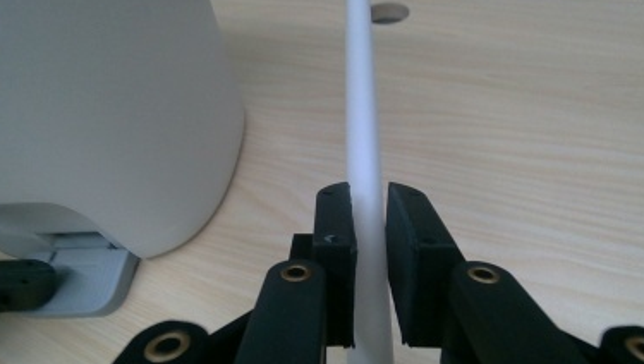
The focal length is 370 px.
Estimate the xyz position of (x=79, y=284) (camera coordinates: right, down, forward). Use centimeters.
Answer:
(-14.2, 6.0, 22.0)

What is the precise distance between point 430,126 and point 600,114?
0.119 metres

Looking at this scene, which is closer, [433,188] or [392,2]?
[433,188]

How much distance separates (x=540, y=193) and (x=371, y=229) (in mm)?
181

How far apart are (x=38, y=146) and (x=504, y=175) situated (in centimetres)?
25.0

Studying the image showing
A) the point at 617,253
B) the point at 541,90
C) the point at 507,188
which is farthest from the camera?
the point at 541,90

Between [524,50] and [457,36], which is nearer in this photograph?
[524,50]

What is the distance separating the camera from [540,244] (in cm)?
20.6

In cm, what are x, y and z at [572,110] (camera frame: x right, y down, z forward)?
(18.2, -5.2, 26.5)

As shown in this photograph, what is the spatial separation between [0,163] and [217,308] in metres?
0.121

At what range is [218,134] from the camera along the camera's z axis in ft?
0.816

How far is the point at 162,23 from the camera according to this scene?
18.6 cm

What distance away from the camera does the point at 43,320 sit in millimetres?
222

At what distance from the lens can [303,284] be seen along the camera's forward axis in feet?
0.216

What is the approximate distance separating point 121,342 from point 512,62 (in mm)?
345

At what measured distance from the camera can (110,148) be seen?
0.177 m

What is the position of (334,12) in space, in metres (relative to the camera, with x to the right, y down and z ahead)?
(0.013, -0.182, 0.401)

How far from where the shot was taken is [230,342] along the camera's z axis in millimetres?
65

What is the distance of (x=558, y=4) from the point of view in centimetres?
35.3

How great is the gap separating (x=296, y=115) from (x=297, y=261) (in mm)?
242

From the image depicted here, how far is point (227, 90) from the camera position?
0.856 feet

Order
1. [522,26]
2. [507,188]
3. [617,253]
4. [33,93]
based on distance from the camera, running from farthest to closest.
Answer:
[522,26] → [507,188] → [617,253] → [33,93]

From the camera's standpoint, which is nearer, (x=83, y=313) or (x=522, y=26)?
(x=83, y=313)
